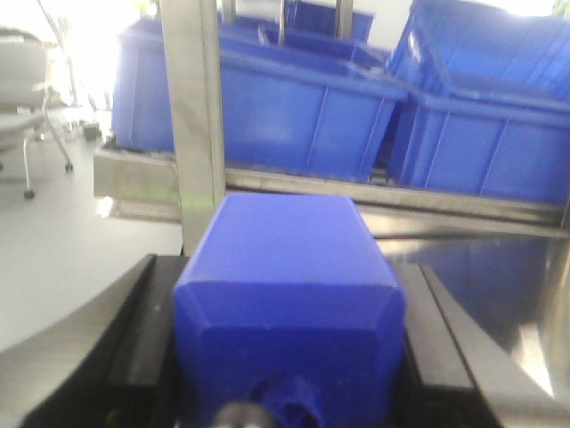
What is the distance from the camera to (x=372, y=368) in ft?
0.25

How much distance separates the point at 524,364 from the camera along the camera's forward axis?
0.47 m

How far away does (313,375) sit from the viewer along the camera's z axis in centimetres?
7.9

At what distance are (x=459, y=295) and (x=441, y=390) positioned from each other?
53.8 centimetres

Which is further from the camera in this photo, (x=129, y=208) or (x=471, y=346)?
(x=129, y=208)

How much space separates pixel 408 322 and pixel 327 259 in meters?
0.02

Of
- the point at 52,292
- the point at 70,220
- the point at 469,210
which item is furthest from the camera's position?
the point at 70,220

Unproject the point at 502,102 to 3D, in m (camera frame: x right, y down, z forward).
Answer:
(0.357, -0.143, 0.692)

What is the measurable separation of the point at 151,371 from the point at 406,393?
0.04 m

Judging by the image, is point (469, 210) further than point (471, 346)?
Yes

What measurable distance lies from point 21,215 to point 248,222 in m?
2.51

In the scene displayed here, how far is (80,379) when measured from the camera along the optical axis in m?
0.07

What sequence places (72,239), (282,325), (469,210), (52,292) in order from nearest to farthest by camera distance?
(282,325), (469,210), (52,292), (72,239)

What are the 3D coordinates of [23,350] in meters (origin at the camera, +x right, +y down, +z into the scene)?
(-0.041, 0.026, 0.073)

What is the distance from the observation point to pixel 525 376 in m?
0.07

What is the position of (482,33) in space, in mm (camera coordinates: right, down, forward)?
(441, -342, 941)

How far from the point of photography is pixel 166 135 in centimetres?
67.0

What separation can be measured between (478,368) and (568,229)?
2.600 feet

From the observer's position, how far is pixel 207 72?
0.56m

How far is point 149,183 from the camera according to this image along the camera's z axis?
652 millimetres

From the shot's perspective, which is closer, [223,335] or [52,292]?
[223,335]

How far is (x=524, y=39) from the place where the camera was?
0.96 meters

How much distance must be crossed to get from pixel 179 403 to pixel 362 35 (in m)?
1.83
